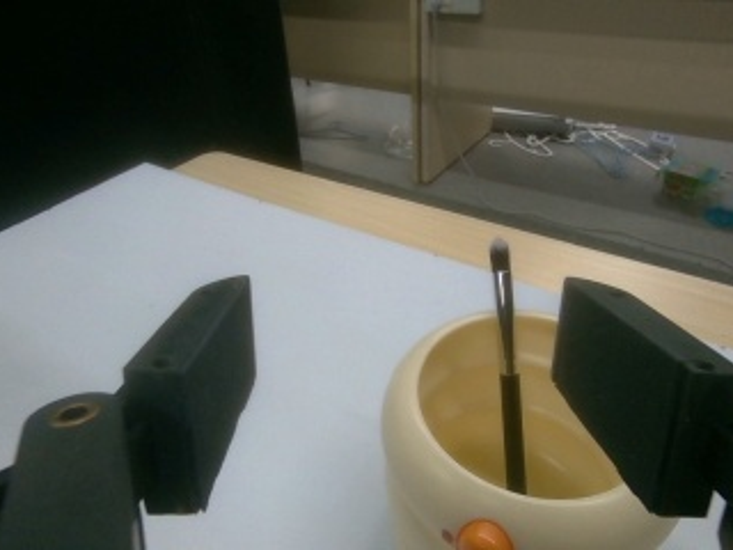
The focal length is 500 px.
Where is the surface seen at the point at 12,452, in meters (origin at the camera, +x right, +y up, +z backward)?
(-0.205, -0.103, -0.282)

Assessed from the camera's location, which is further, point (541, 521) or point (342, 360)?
point (342, 360)

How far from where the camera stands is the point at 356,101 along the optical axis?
8.631 ft

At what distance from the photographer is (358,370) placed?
0.315 m

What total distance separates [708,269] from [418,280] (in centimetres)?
139.2

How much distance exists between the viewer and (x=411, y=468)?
0.162 metres

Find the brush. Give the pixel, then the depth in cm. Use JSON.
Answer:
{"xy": [509, 379], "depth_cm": 18.8}

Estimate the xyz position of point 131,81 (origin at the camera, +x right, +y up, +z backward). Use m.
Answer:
(-0.463, 0.382, -0.967)

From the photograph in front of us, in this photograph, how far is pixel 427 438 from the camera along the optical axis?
0.523 feet

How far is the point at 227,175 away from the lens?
0.588 metres

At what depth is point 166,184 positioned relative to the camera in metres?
0.538

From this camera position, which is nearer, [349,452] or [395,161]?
[349,452]

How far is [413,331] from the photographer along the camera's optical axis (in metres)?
0.340

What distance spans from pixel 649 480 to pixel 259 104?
4.595 feet

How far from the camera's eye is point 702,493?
72 millimetres

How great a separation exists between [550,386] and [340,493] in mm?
118

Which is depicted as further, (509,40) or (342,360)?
(509,40)

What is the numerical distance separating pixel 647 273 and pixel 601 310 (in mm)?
360

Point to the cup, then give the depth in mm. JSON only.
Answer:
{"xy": [424, 459], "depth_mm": 157}
